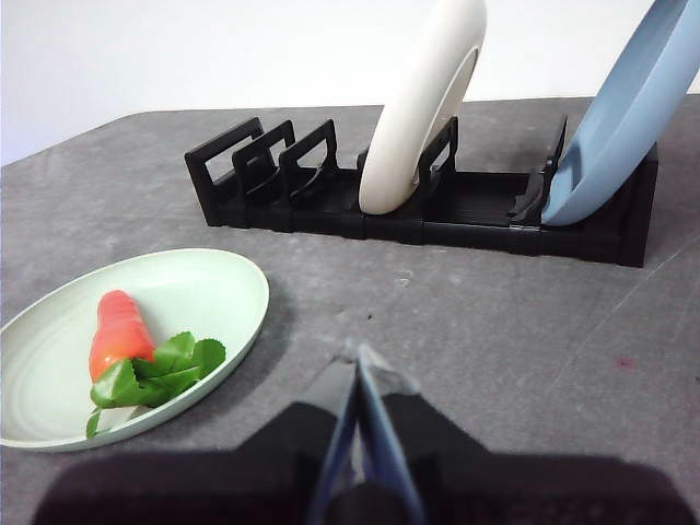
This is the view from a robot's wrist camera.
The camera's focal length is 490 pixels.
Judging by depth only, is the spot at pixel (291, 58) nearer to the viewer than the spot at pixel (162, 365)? No.
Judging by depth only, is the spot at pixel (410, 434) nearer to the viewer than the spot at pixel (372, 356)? Yes.
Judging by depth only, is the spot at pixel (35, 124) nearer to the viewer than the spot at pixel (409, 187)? No.
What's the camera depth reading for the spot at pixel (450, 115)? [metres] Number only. 0.419
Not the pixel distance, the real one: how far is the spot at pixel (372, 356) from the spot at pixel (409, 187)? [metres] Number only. 0.157
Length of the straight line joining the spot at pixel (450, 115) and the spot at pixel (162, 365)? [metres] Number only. 0.297
